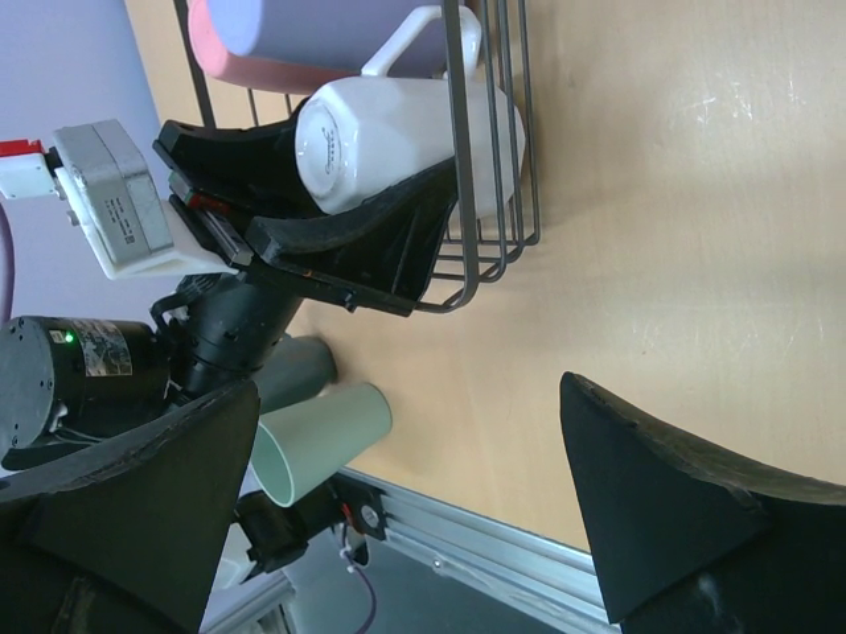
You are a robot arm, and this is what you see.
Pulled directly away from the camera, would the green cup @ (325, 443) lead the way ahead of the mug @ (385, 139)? yes
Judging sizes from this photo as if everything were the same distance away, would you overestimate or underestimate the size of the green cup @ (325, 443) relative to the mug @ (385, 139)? underestimate
